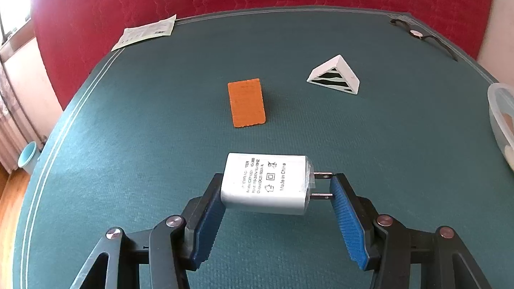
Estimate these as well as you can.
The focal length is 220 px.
I'm wondering how far the paper sheet seen at 161,28 is from the white power adapter seen at 275,184.
Options: 31.2in | 17.2in
-> 17.2in
What's the overall length of the white power adapter seen at 275,184?
Options: 5.8in | 3.9in | 1.8in | 2.6in
-> 1.8in
Estimate the distance from the camera to the white power adapter seen at 275,184.
Options: 4.0in | 6.9in | 12.1in
-> 4.0in
